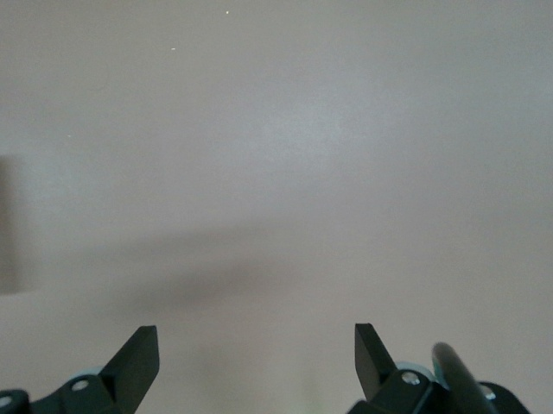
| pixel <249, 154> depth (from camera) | 61 centimeters |
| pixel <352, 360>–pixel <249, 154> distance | 45 centimeters |
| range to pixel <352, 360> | 66 centimeters |
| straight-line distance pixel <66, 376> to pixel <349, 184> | 66 centimeters |
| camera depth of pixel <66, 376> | 65 centimeters |
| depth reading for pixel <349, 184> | 63 centimeters |
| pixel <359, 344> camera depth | 14 centimeters |
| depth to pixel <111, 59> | 59 centimeters |
